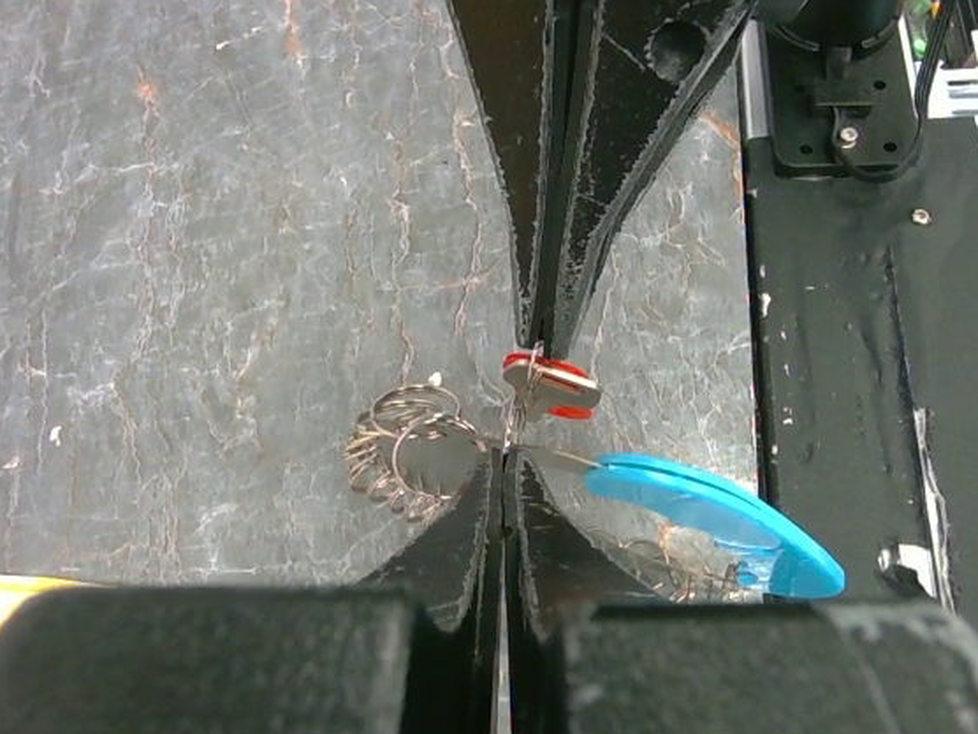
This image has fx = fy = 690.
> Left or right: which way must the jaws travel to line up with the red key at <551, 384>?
right
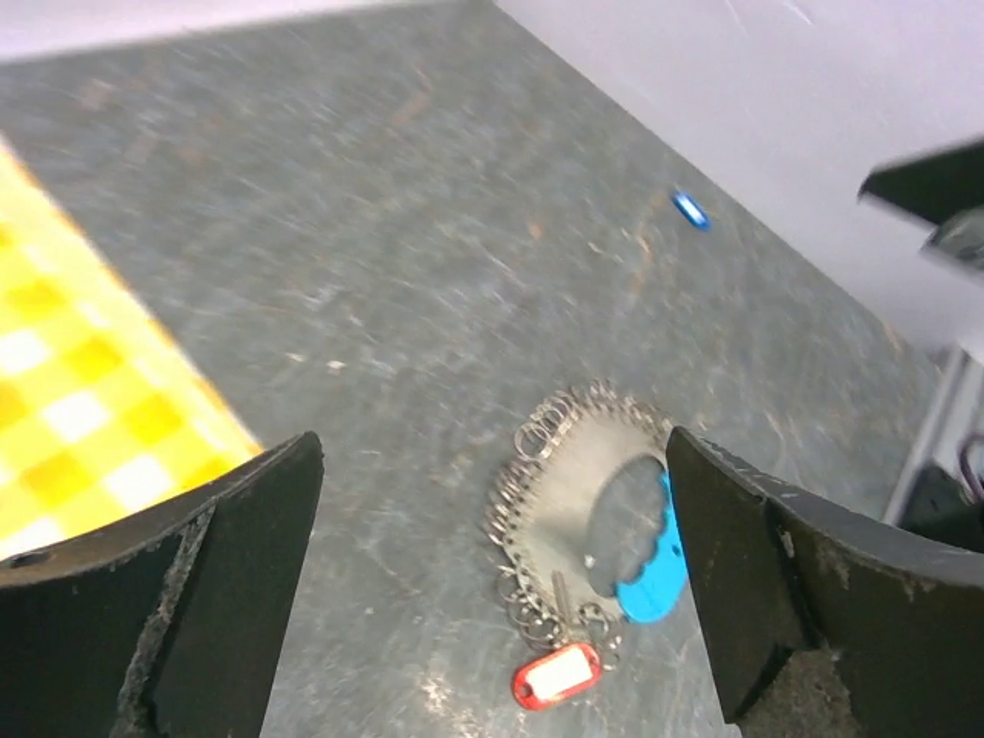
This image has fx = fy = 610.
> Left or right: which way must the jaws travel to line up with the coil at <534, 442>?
right
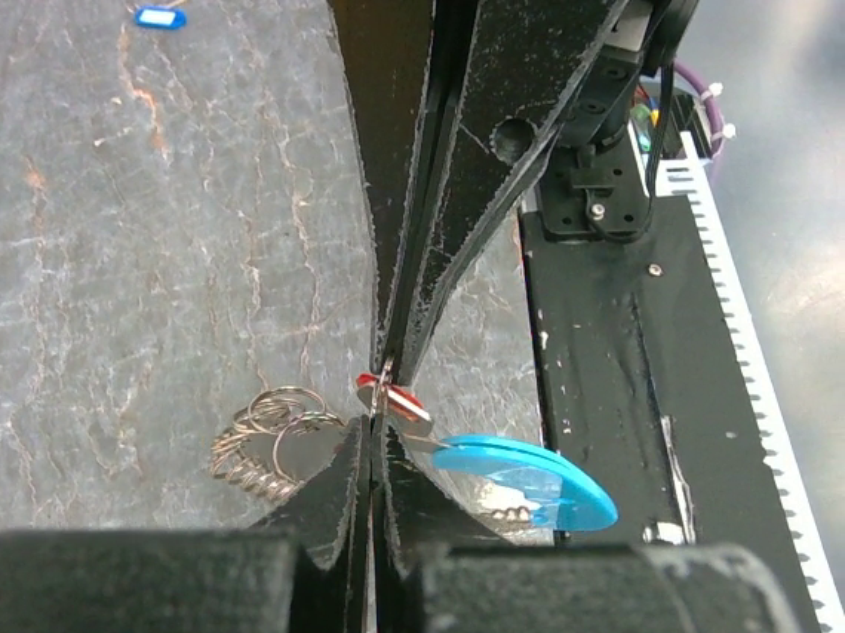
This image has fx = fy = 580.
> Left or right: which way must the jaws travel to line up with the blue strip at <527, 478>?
right
